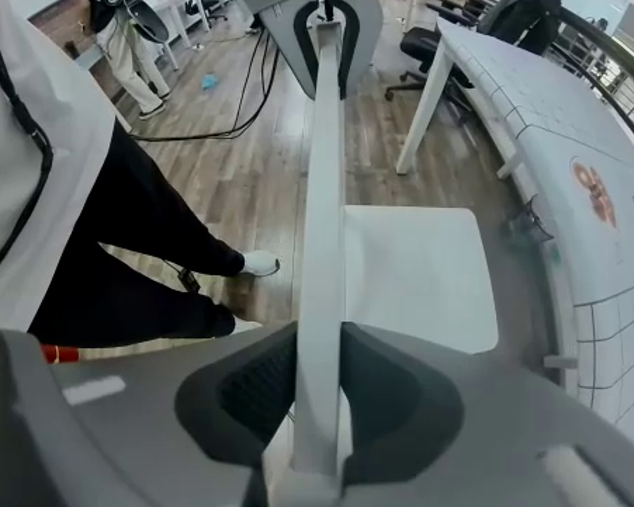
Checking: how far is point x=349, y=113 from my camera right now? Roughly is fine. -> Approximately 1.2 m
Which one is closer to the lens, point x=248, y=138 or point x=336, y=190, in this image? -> Point x=336, y=190
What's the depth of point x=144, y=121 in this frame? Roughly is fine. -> Approximately 1.4 m
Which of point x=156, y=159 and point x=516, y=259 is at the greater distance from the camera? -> Point x=156, y=159
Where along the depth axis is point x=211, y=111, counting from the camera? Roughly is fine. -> Approximately 1.3 m
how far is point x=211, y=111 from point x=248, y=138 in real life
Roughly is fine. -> Approximately 0.5 m
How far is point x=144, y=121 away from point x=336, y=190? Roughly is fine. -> Approximately 2.3 m
